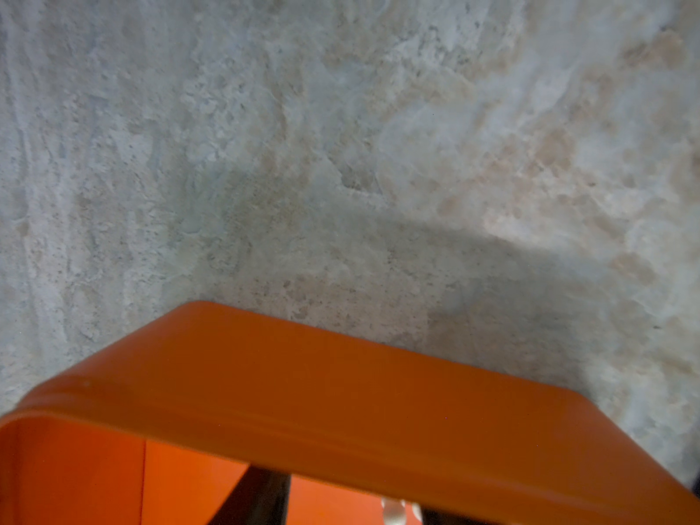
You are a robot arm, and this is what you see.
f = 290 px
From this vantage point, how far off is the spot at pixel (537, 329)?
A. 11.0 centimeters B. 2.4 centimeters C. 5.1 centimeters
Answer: A
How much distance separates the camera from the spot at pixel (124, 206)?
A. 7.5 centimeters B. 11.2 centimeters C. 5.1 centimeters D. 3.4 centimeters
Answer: B
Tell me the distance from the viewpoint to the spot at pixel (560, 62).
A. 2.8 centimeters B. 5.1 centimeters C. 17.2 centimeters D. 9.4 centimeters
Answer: D
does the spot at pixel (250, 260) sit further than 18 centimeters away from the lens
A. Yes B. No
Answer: B
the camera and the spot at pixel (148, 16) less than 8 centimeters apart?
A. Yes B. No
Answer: B
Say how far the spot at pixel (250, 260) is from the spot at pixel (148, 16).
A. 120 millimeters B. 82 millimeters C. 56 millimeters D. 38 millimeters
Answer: B
